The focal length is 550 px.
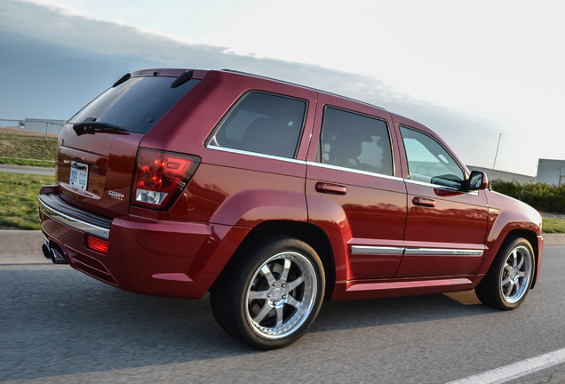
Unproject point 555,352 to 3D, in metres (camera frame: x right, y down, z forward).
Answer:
(2.15, 1.26, 4.33)

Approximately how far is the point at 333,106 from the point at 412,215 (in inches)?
45.5

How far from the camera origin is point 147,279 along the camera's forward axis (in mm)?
3406

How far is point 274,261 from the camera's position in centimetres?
387

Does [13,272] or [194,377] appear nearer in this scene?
[194,377]

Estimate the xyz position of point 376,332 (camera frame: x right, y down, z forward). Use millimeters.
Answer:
(764, 1140, 4488)

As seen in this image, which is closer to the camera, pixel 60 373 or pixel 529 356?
pixel 60 373

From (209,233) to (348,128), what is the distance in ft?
5.14

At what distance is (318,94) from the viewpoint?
4.22 m

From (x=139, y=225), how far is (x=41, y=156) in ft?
72.2

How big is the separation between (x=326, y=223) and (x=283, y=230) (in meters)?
0.31

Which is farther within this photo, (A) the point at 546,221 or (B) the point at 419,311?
(A) the point at 546,221

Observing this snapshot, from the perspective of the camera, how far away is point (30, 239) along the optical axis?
616 cm

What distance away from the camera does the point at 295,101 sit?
13.3 feet

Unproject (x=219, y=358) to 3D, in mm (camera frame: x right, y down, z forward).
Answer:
(-405, 1078, 3562)

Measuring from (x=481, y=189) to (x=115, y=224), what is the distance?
3492 millimetres

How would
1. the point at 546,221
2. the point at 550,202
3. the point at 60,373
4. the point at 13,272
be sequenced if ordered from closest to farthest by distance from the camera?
the point at 60,373 < the point at 13,272 < the point at 546,221 < the point at 550,202

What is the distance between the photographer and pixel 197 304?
4.74 metres

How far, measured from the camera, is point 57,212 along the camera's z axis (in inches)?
155

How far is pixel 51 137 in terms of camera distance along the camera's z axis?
27.2 m

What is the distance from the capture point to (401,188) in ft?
14.9

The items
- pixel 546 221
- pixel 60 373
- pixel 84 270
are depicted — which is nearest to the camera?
pixel 60 373

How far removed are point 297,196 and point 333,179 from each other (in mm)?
385
